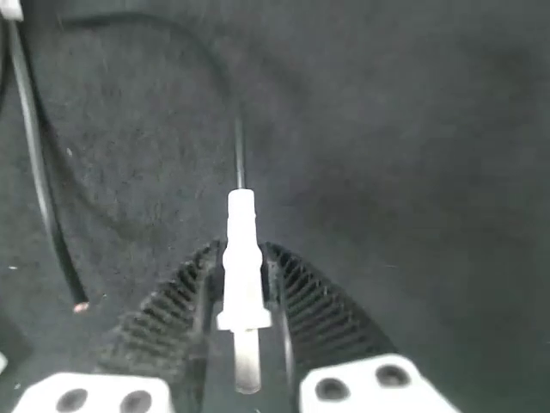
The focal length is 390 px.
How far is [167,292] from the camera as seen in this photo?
0.341 feet

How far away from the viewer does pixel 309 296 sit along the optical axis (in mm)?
105

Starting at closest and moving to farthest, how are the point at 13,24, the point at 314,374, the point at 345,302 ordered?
the point at 314,374 < the point at 345,302 < the point at 13,24

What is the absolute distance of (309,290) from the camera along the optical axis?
10.7 centimetres

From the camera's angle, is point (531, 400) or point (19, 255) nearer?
point (19, 255)

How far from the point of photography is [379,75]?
0.176m

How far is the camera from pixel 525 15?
179 millimetres

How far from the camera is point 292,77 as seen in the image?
0.172 m

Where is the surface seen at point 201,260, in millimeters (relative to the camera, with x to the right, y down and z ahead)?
(-21, 18, 120)

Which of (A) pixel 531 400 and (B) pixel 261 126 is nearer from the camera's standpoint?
(B) pixel 261 126

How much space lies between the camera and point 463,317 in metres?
0.193

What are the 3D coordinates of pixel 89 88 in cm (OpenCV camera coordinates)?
(-7.5, -4.7, 16.3)

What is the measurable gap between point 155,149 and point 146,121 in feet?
0.040

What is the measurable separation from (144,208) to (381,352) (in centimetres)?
12.1

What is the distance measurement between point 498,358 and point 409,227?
0.084 metres

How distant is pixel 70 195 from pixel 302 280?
11.3 cm

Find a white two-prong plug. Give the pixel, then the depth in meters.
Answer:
[241,257], 0.123 meters

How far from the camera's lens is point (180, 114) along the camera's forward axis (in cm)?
16.9
